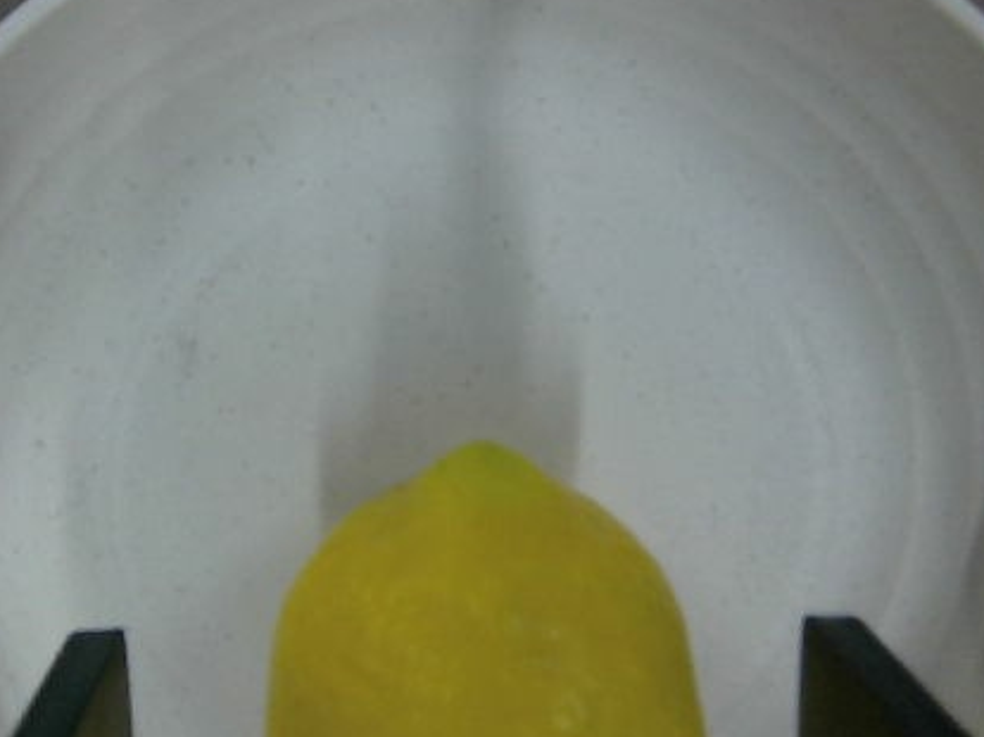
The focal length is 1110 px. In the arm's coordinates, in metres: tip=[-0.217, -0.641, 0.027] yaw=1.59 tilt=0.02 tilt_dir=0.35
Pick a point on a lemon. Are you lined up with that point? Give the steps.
Lemon: pixel (483, 659)
Going straight down, the gripper lands at: (457, 647)
Error right in the image ~ 0.001 m
Error up in the image ~ 0.015 m
Image right, in the arm's axes = (cos(yaw), sin(yaw)) = (cos(1.59), sin(1.59)) = (-0.019, 1.000)
Image up, in the arm's axes = (-sin(yaw), cos(yaw)) = (-1.000, -0.019)
Move = error right * image right + error up * image up = 0.001 * (-0.019, 1.000) + 0.015 * (-1.000, -0.019) = (-0.015, 0.001) m
New position = tip + move = (-0.217, -0.641) + (-0.015, 0.001) = (-0.232, -0.640) m
Distance to move = sqrt((-0.015)**2 + 0.001**2) = 0.015 m
Lined up (within 0.02 m)? 0.015 < 0.02, so yes
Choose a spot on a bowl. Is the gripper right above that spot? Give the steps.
Bowl: pixel (569, 148)
Going straight down, the gripper lands at: (457, 647)
Error right in the image ~ 0.019 m
Error up in the image ~ 0.071 m
Image right, in the arm's axes = (cos(yaw), sin(yaw)) = (cos(1.59), sin(1.59)) = (-0.019, 1.000)
Image up, in the arm's axes = (-sin(yaw), cos(yaw)) = (-1.000, -0.019)
Move = error right * image right + error up * image up = 0.019 * (-0.019, 1.000) + 0.071 * (-1.000, -0.019) = (-0.071, 0.018) m
New position = tip + move = (-0.217, -0.641) + (-0.071, 0.018) = (-0.288, -0.623) m
Distance to move = sqrt((-0.071)**2 + 0.018**2) = 0.073 m
Lined up (within 0.02 m)? 0.073 >= 0.02, so no
